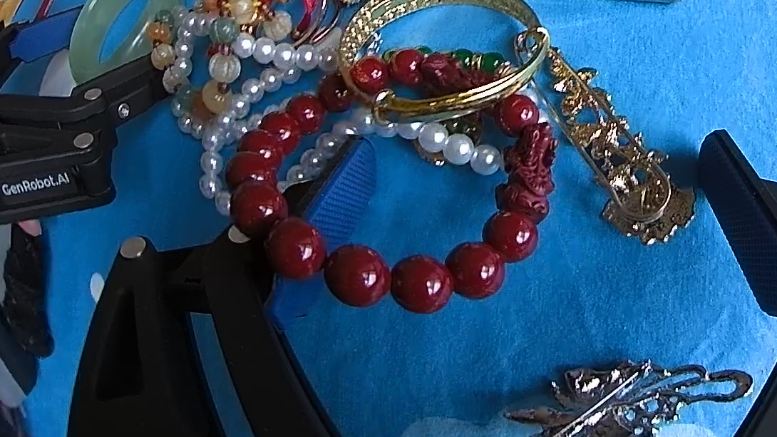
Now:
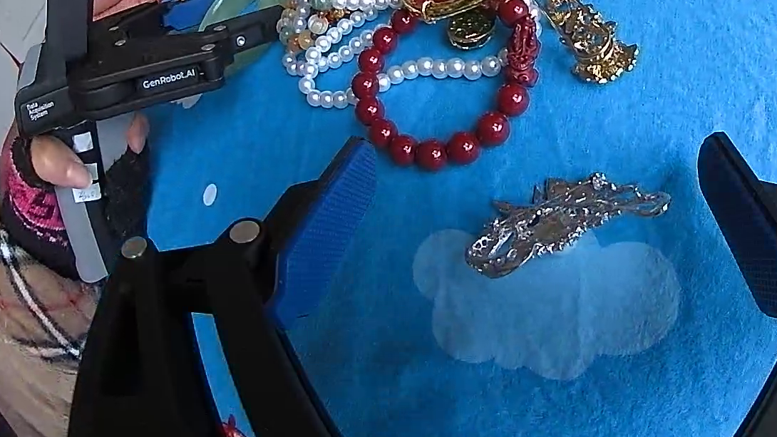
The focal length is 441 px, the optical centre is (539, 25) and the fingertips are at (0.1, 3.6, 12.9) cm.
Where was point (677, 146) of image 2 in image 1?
[731, 317]
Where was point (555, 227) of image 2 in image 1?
[603, 435]
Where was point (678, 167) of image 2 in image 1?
[731, 342]
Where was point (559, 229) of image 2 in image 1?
out of view
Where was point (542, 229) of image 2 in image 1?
out of view
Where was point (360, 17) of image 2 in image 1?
[275, 78]
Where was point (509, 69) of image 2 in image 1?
[507, 192]
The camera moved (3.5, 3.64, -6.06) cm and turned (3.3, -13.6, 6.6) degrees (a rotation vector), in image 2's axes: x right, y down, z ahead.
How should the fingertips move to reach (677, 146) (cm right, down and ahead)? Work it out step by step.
Match in image 1: (731, 317)
Lens distortion: too large to triangulate
Depth ≈ 13.0 cm
Right of the camera ≈ 4.3 cm
Down from the camera ≈ 3.8 cm
From the fingertips = (right, down, depth) − fingertips = (4.3, 3.8, 13.0) − (0.1, 3.6, 12.9) = (4.2, 0.2, 0.1) cm
Between the fingers? maybe
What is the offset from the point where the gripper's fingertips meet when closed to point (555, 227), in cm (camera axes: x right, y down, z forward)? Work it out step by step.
Match in image 1: (603, 435)
Lens distortion: too large to triangulate
Depth ≈ 11.4 cm
Right of the camera ≈ 0.5 cm
Down from the camera ≈ 5.7 cm
From the fingertips = (right, down, depth) − fingertips = (0.5, 5.7, 11.4) − (0.1, 3.6, 12.9) = (0.4, 2.1, -1.5) cm
Between the fingers? maybe
